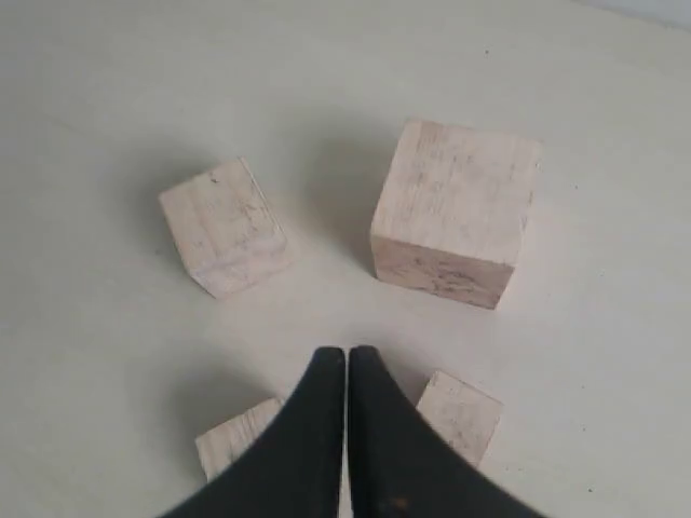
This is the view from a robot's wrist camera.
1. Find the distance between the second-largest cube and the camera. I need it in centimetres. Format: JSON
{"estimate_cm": 30.6}
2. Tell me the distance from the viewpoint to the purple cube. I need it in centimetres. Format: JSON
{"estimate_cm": null}
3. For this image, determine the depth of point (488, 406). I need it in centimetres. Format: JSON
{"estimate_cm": 27.8}
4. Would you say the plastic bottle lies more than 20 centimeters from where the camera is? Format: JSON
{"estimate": null}
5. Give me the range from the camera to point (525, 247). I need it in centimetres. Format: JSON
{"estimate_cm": 34.7}
